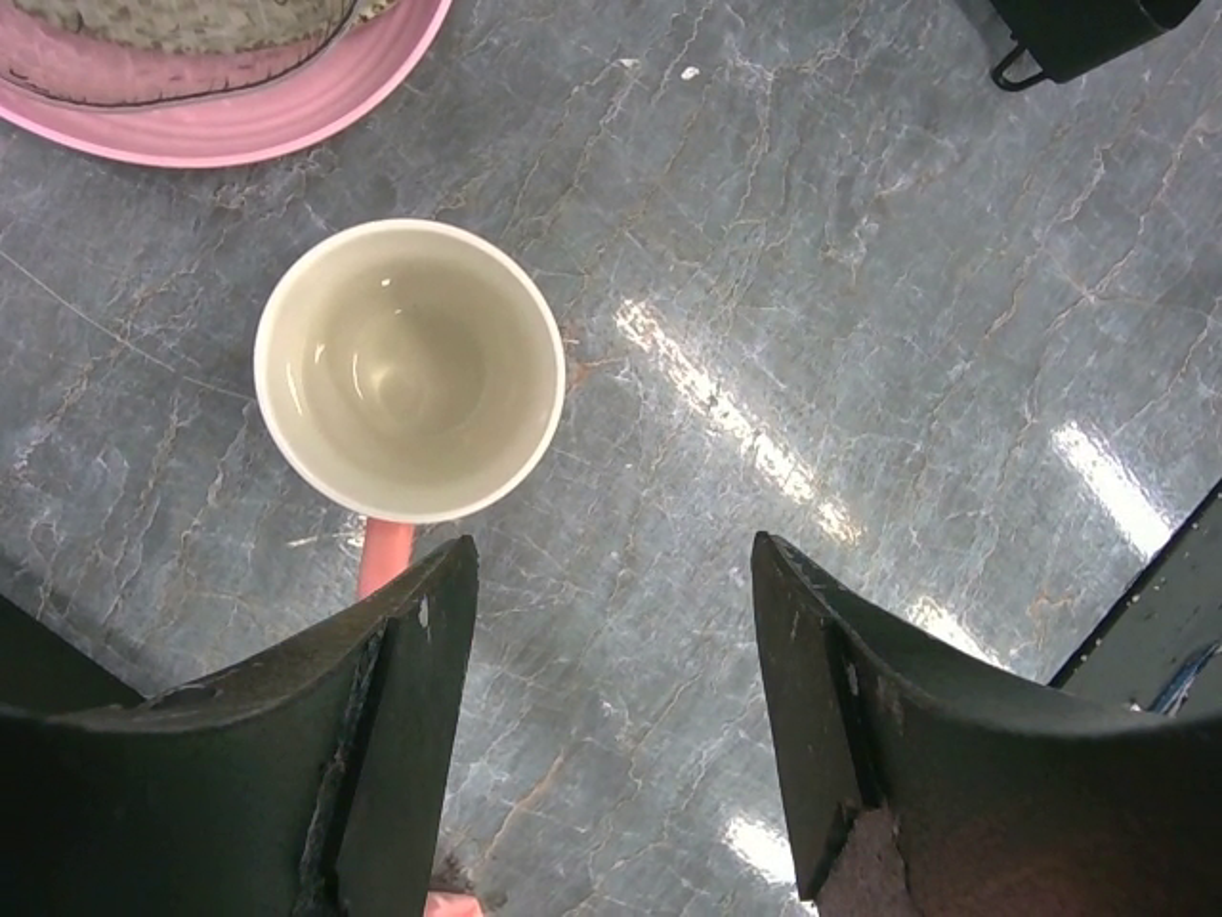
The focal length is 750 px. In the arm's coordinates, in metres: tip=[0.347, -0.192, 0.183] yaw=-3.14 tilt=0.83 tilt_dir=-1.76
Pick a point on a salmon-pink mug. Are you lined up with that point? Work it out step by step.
Salmon-pink mug: at (409, 354)
Where the gripper would land if it went straight down: (535, 477)
Gap right in the image ≈ -0.050 m
Gap up in the image ≈ 0.051 m
Image right, in the arm's axes = (cos(yaw), sin(yaw)) = (cos(-3.14), sin(-3.14)) = (-1.000, -0.002)
Image up, in the arm's axes = (-sin(yaw), cos(yaw)) = (0.002, -1.000)
Move = gap right × image right + gap up × image up = -0.050 × (-1.000, -0.002) + 0.051 × (0.002, -1.000) = (0.050, -0.051) m
Goal = tip + move = (0.347, -0.192) + (0.050, -0.051) = (0.397, -0.243) m
Length of the move = √(0.050² + (-0.051)²) = 0.071 m
Lined up (within 0.02 m)? 0.071 ≥ 0.02, so no
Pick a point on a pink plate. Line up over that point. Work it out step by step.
Pink plate: at (277, 119)
Where the gripper would land if it went straight down: (535, 477)
Gap right in the image ≈ -0.091 m
Gap up in the image ≈ 0.130 m
Image right, in the arm's axes = (cos(yaw), sin(yaw)) = (cos(-3.14), sin(-3.14)) = (-1.000, -0.002)
Image up, in the arm's axes = (-sin(yaw), cos(yaw)) = (0.002, -1.000)
Move = gap right × image right + gap up × image up = -0.091 × (-1.000, -0.002) + 0.130 × (0.002, -1.000) = (0.091, -0.130) m
Goal = tip + move = (0.347, -0.192) + (0.091, -0.130) = (0.438, -0.322) m
Length of the move = √(0.091² + (-0.130)²) = 0.159 m
Lined up before moving (within 0.02 m)? 0.159 ≥ 0.02, so no
